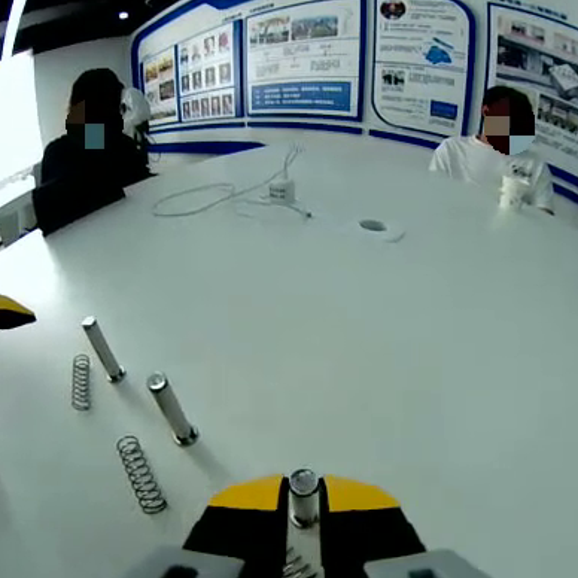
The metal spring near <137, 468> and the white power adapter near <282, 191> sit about 45 cm from each other.
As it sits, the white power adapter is 4 cm tall.
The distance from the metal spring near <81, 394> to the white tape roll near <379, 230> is 42 cm.
